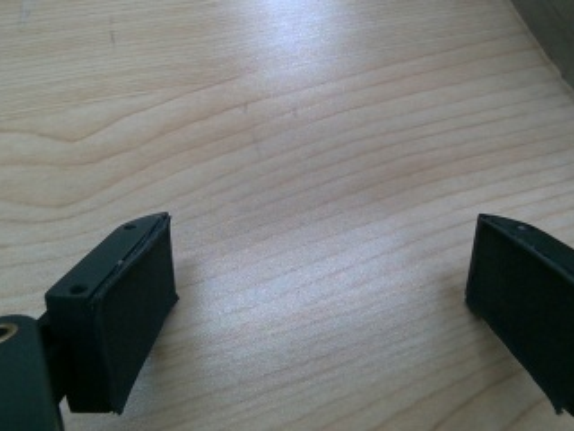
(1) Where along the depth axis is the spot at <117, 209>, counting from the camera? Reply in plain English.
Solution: About 4.5 in.
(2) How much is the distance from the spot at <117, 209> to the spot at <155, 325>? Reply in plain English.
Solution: I get 1.8 in.
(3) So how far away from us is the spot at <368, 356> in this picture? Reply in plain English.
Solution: About 3.7 in from the camera.
